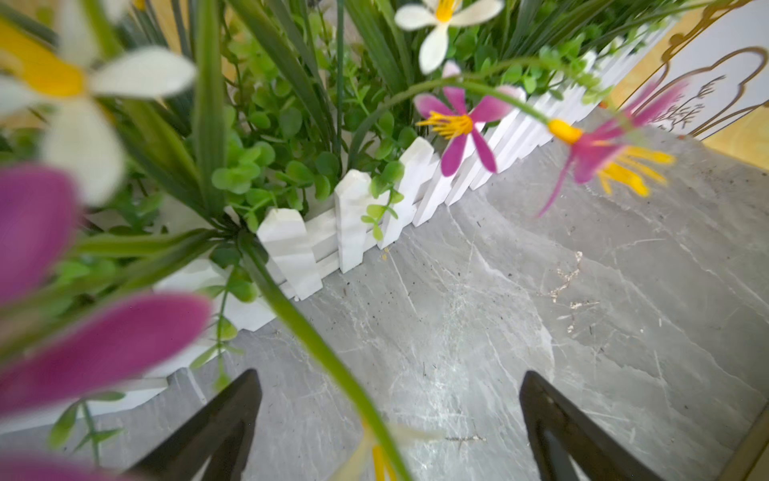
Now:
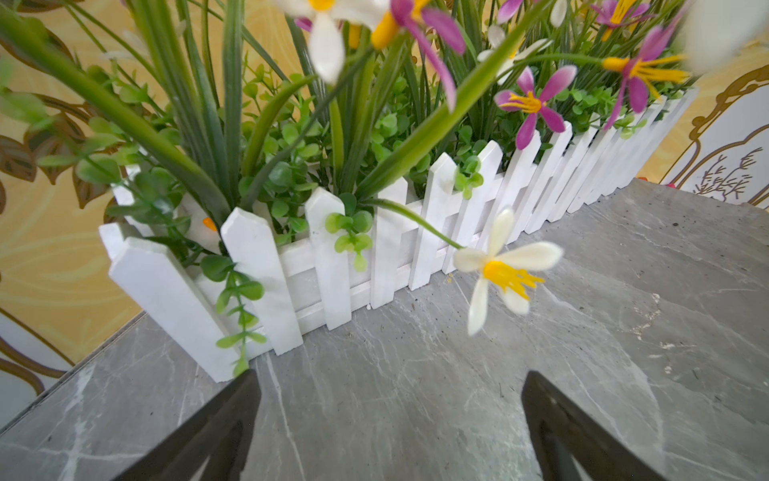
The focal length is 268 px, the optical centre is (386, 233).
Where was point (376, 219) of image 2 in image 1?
[271, 258]
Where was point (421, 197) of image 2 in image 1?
[334, 205]
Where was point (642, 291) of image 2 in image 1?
[568, 250]
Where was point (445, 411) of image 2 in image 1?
[372, 396]
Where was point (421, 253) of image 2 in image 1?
[346, 250]
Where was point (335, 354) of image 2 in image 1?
[261, 355]
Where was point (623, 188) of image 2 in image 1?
[580, 121]
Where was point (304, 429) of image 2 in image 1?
hidden
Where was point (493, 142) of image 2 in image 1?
[420, 140]
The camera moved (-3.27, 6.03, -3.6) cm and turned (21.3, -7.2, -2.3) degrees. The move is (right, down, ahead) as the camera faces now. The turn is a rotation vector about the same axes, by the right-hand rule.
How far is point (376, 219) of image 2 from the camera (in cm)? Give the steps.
Match in image 1: (271, 258)
Lens distortion: small
Corrected for the turn = (271, 258) rotated by (-21.3, 7.2, 2.3) degrees = (296, 359)
Parallax in y = 359 - 219 = 140 px
Pixels from centre = 359 - 233 = 126 px
Depth = (focal length · move down - pixels from centre · move ahead) / parallax = (268 · 6.03 - 126 · (-3.6)) / 140 = (1616.04 - (-453.6)) / 140 = 2069.64 / 140 = 14.8 cm
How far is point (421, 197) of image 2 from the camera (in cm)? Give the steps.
Match in image 1: (334, 205)
Lens distortion: small
Corrected for the turn = (334, 205) rotated by (-21.3, 7.2, 2.3) degrees = (367, 305)
Parallax in y = 305 - 197 = 108 px
Pixels from centre = 305 - 233 = 72 px
Depth = (focal length · move down - pixels from centre · move ahead) / parallax = (268 · 6.03 - 72 · (-3.6)) / 108 = (1616.04 - (-259.2)) / 108 = 1875.24 / 108 = 17.4 cm
